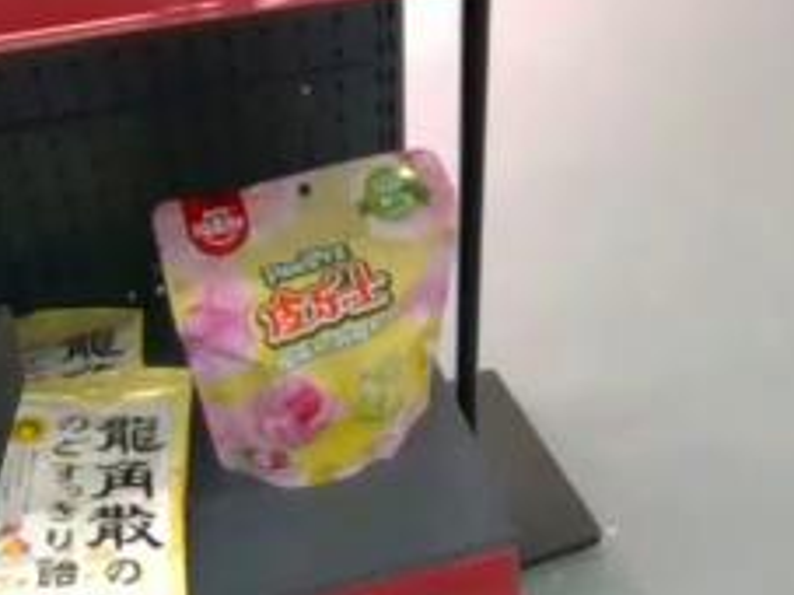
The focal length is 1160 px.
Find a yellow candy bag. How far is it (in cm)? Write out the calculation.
Location: (313, 260)
Edges: (186, 356), (446, 298)
Size in pixels = sqrt((446 - 186)^2 + (356 - 298)^2) = 266 px
Actual size: about 16.0 cm
Depth = focal length * actual size / size in pixels = 1160 * 16.0 / 266 = 69.8 cm
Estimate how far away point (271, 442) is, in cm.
73.1
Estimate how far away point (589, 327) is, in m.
1.716
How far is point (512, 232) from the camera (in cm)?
186.1
